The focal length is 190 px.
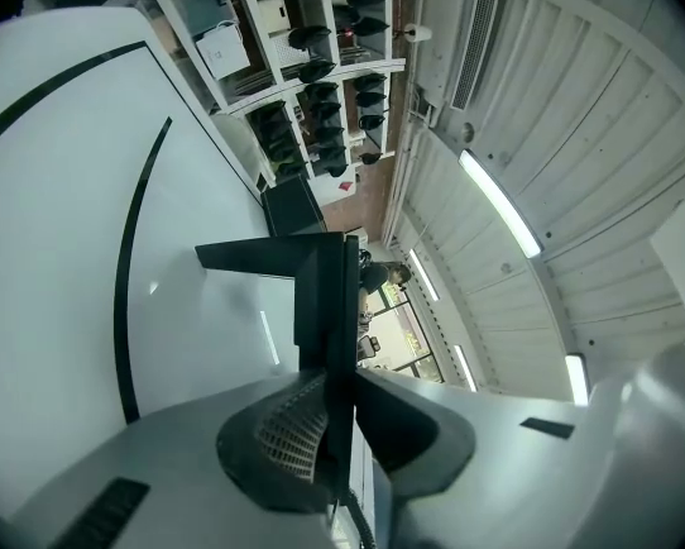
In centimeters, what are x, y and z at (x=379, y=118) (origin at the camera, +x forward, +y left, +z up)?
(149.7, -36.0, 148.2)

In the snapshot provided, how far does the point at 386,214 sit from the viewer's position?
4.692 metres

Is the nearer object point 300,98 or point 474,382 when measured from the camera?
point 300,98

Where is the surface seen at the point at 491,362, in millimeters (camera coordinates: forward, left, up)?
(2878, -2777, -1645)

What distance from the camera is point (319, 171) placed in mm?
2005

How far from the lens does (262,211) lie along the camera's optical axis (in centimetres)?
32.4

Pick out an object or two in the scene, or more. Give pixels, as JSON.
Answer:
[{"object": "black handset", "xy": [322, 292]}]

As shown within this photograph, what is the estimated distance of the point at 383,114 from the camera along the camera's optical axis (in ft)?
4.886

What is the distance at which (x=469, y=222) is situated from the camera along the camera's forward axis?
8.144 feet

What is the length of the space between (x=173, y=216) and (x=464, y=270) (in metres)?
3.684

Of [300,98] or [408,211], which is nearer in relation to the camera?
[300,98]

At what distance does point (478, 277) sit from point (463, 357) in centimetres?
162.8

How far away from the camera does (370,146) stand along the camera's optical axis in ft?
6.912

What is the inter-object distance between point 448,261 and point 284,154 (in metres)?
3.316

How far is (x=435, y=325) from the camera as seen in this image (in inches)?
182.57

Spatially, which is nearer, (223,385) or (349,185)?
(223,385)

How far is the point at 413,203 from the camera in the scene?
12.742 feet

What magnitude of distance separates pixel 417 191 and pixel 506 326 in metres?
2.904
